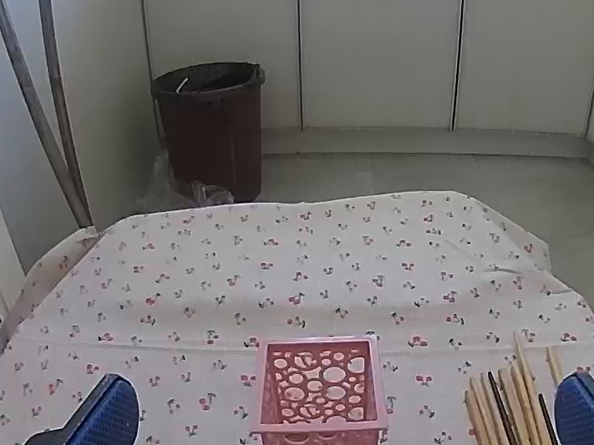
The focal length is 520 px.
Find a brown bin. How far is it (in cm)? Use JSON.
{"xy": [212, 125], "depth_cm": 104.3}
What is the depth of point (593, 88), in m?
1.291
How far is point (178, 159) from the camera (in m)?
1.102
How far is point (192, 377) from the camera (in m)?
0.429
